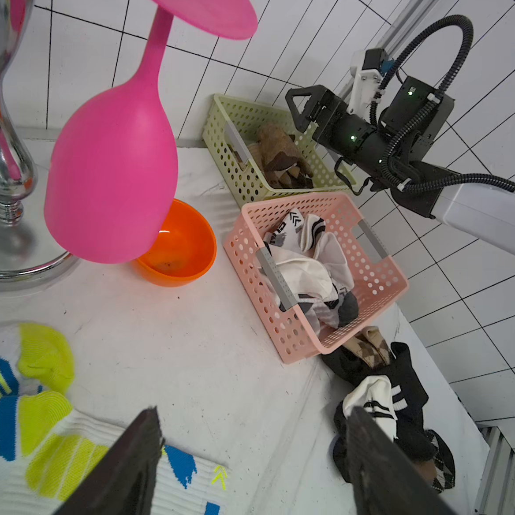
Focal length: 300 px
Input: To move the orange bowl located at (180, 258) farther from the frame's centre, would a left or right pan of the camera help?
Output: right
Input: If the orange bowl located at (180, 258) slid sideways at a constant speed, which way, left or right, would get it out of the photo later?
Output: right
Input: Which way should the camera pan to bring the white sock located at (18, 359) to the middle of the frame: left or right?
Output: left
